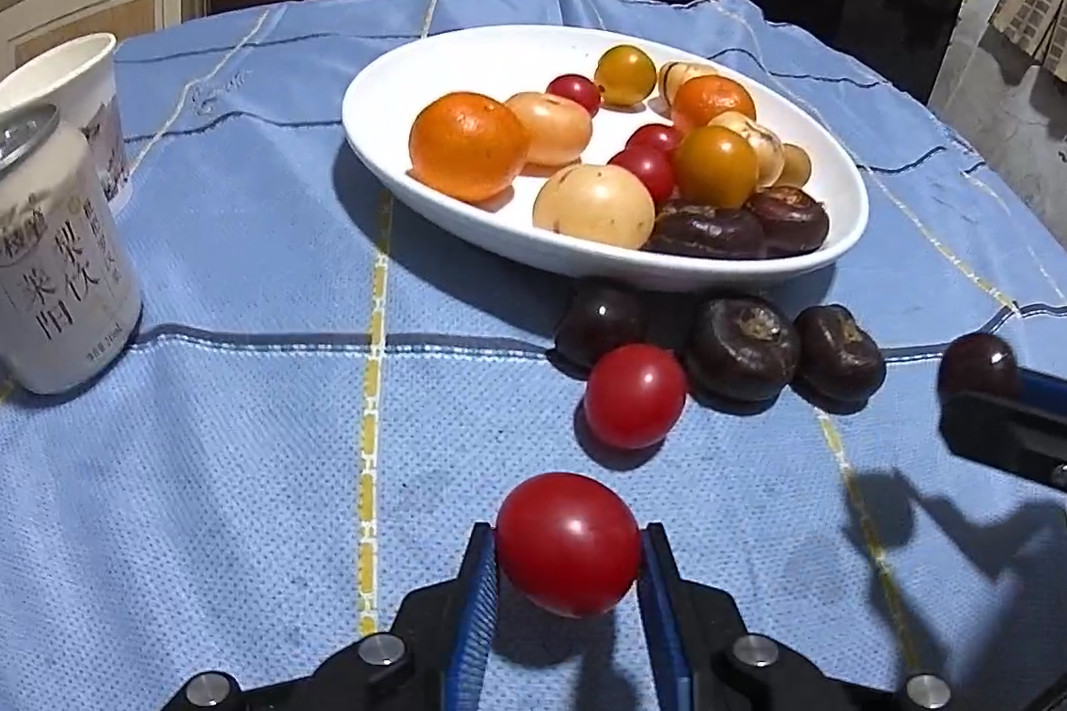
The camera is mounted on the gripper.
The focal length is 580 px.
Question: For the red fruit at (650,164) and the red tomato at (566,537) to be equally far from the camera by moving only the red fruit at (650,164), should the red fruit at (650,164) go toward the camera or away from the camera?
Answer: toward the camera

Question: Suppose a depth-based mist overlay is applied to the picture. Which of the red fruit at (650,164) or the red tomato at (566,537) would be hidden more by the mist?
Answer: the red fruit

